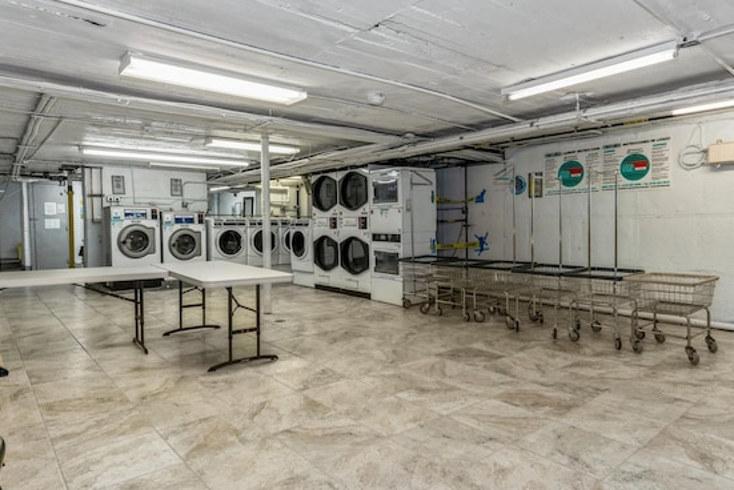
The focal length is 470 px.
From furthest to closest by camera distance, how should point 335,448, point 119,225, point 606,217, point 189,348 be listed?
point 119,225 > point 606,217 > point 189,348 > point 335,448

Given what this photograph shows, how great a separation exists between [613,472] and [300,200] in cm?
1057

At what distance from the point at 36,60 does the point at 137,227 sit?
563 centimetres

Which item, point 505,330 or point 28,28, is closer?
point 28,28

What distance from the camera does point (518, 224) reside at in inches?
282

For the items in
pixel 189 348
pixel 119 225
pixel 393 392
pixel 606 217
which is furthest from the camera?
pixel 119 225

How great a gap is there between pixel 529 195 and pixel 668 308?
9.69 ft

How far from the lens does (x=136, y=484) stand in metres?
2.37

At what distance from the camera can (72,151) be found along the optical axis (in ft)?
24.8

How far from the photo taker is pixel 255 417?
3139mm

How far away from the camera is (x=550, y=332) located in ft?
17.2

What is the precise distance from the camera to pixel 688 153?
5332mm

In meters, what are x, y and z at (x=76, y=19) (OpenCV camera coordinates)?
(-1.78, -1.38, 2.87)

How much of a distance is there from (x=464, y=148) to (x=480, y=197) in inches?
51.1

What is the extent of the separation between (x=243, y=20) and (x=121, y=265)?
726 centimetres

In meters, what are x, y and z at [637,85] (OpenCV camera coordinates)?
(2.59, -1.53, 4.40)

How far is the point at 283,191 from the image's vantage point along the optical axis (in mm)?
13287

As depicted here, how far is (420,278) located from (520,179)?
2.20 meters

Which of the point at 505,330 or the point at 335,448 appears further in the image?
the point at 505,330

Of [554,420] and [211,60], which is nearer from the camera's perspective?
[554,420]

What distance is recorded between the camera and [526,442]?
270cm

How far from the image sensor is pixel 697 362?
3.97 m

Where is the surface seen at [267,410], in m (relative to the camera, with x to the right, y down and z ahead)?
(-0.69, 1.15, 3.24)
